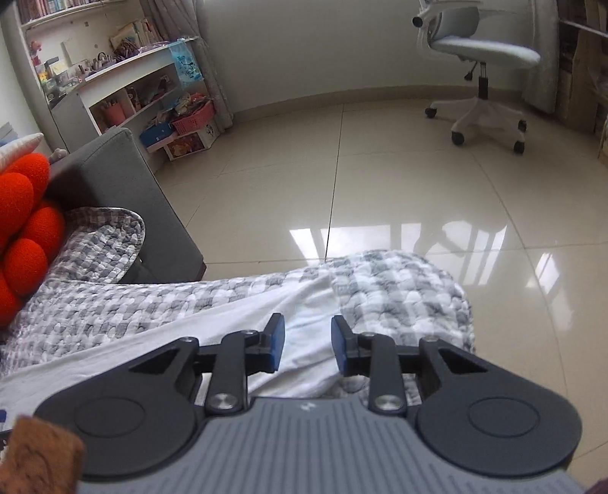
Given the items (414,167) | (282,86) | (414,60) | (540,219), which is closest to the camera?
(540,219)

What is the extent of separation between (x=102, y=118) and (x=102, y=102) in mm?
97

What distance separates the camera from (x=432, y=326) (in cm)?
19.1

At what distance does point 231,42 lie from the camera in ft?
4.63

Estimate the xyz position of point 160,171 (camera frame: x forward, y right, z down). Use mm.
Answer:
(1675, -978, -543)

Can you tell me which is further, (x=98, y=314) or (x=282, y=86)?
(x=282, y=86)

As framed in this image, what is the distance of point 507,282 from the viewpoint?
590mm

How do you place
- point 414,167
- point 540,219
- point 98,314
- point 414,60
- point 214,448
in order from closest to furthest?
point 214,448
point 98,314
point 540,219
point 414,167
point 414,60

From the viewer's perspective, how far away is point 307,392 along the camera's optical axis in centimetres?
16.2

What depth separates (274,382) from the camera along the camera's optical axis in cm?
17.3

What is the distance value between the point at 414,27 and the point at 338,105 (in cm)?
75.4

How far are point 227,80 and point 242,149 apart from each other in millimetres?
611

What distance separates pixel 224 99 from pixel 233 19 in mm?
580

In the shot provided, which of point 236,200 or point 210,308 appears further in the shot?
point 236,200

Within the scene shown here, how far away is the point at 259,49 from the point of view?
145.0 cm

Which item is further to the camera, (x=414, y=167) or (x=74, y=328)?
(x=414, y=167)

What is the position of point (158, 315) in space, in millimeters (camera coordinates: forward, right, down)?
(255, -150, 65)

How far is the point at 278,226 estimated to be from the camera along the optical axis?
37.60 inches

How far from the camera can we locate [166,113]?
4.924 ft

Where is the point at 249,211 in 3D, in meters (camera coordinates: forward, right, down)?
(1.061, -0.214, -0.154)

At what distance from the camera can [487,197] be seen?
81.3cm

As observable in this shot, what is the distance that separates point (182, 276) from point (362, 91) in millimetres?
1555

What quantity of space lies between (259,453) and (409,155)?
120.8cm
